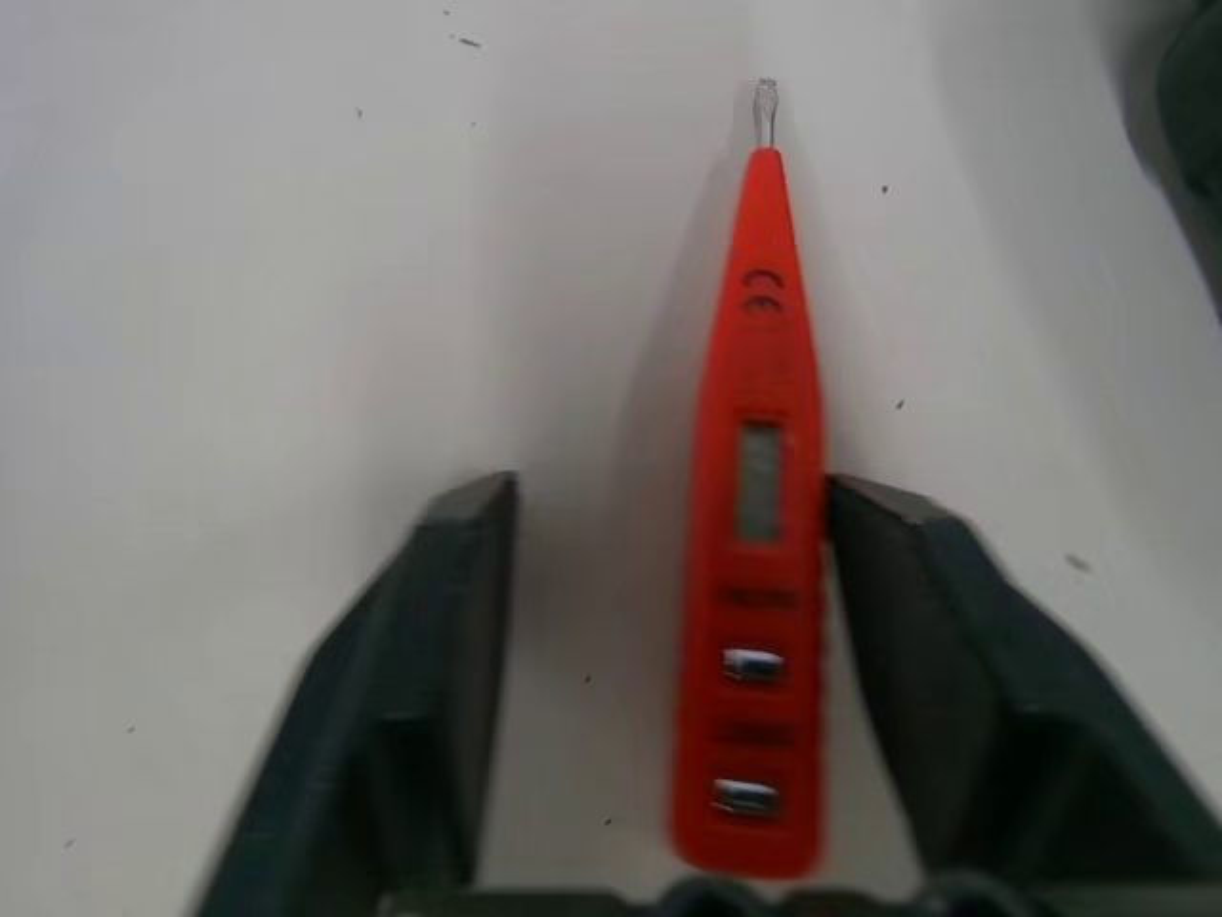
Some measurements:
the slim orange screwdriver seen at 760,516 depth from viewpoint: 9.1 cm
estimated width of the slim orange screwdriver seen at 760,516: 1.6 cm
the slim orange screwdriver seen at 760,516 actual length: 9.3 cm
